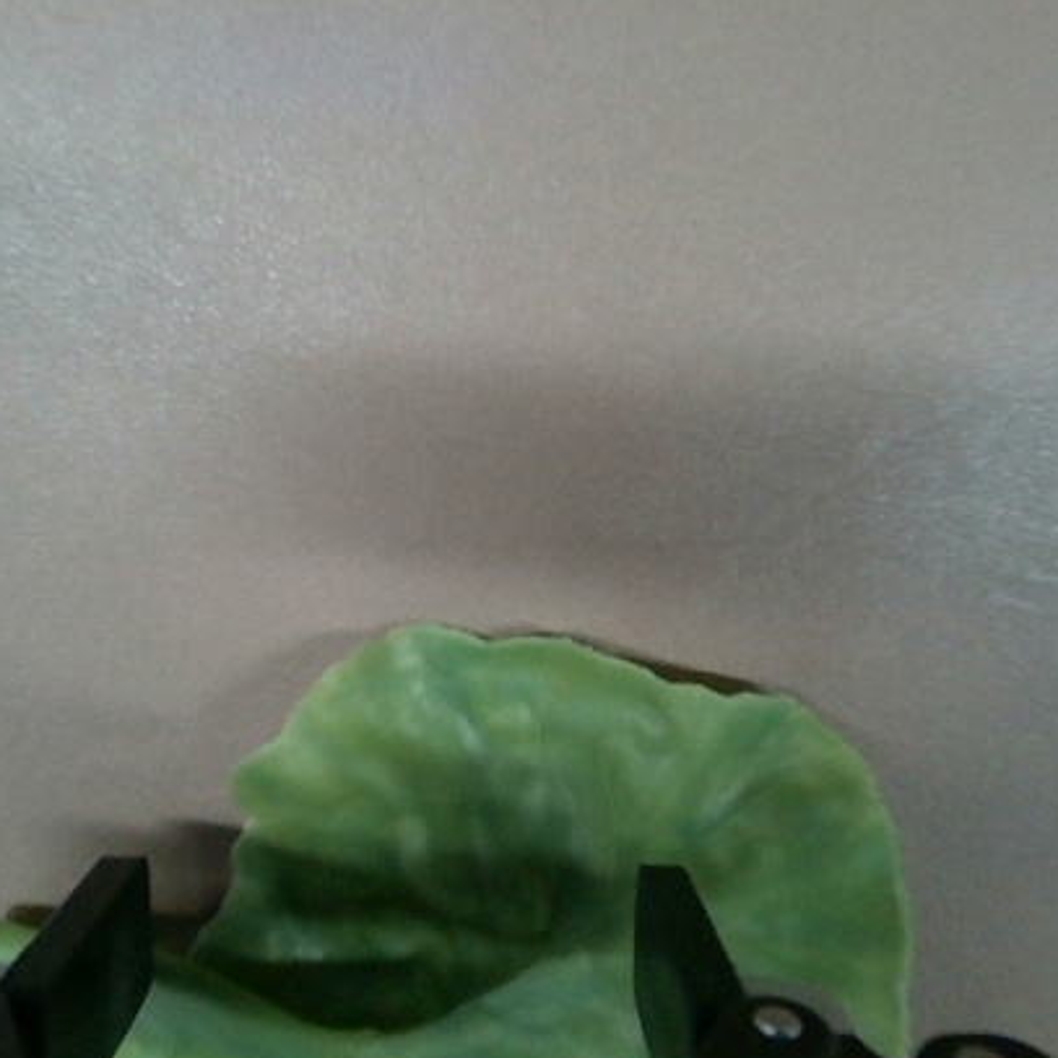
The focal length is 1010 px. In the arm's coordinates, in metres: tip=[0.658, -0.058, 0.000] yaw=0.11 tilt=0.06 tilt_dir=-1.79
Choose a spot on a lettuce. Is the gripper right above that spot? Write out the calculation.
Lettuce: pixel (526, 900)
Spot straight below the gripper: (392, 927)
Gap right in the picture ≈ 0.022 m
Gap up in the picture ≈ 0.007 m
Picture right, in the arm's axes = (cos(yaw), sin(yaw)) = (cos(0.11), sin(0.11)) = (0.994, 0.110)
Picture up, in the arm's axes = (-sin(yaw), cos(yaw)) = (-0.110, 0.994)
Move = gap right × picture right + gap up × picture up = 0.022 × (0.994, 0.110) + 0.007 × (-0.110, 0.994) = (0.021, 0.009) m
New position = tip + move = (0.658, -0.058) + (0.021, 0.009) = (0.679, -0.049) m
Distance to move = √(0.021² + 0.009²) = 0.023 m
Lined up (within 0.02 m)? 0.023 ≥ 0.02, so no
